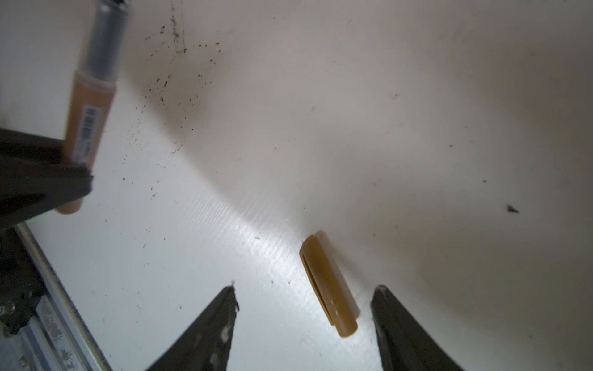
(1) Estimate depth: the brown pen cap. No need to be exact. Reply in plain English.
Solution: The brown pen cap appears at a camera distance of 13 cm.
